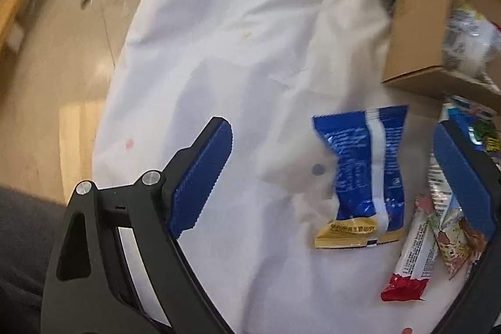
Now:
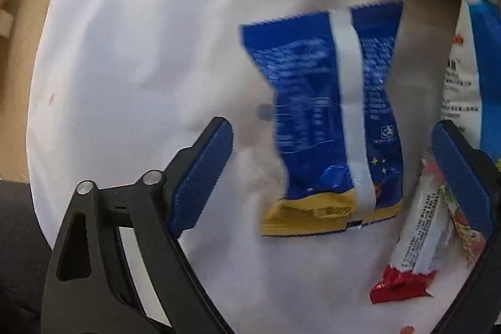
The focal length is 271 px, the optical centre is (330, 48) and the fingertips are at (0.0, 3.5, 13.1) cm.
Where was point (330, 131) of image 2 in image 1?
[364, 180]
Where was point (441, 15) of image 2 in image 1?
[431, 108]
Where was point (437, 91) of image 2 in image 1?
[427, 159]
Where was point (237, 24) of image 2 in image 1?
[310, 115]
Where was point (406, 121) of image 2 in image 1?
[407, 177]
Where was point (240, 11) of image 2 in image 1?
[303, 103]
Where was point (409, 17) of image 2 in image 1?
[411, 112]
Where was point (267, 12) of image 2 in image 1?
[323, 106]
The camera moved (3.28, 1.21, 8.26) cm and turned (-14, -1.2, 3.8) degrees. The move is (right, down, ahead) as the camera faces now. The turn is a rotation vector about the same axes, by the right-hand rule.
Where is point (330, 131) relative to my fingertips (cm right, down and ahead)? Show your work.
Same point in image 1: (364, 180)
Lens distortion: too large to triangulate
Depth by eye: about 10.7 cm
Right of the camera = (x - centre x) * depth / focal length = (330 - 330) * 10.7 / 271 = 0.0 cm
Down from the camera = (y - centre y) * depth / focal length = (131 - 48) * 10.7 / 271 = 3.3 cm
Offset = (right, down, depth) - fingertips = (0.0, 3.3, 10.7) - (0.0, 3.5, 13.1) = (0.0, -0.2, -2.4) cm
Between the fingers? yes
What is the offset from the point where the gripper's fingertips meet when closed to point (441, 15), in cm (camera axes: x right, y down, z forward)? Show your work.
Same point in image 1: (431, 108)
Lens distortion: too large to triangulate
Depth by eye: about 16.1 cm
Right of the camera: about 7.0 cm
Down from the camera: about -2.1 cm
Offset = (right, down, depth) - fingertips = (7.0, -2.1, 16.1) - (0.0, 3.5, 13.1) = (7.0, -5.6, 3.0) cm
Between the fingers? no
